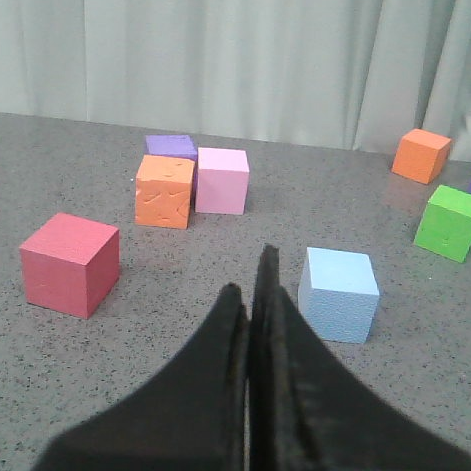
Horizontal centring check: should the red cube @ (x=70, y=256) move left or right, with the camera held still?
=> right
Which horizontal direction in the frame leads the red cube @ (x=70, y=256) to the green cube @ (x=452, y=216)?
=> right
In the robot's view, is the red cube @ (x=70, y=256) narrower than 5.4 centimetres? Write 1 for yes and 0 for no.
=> 0
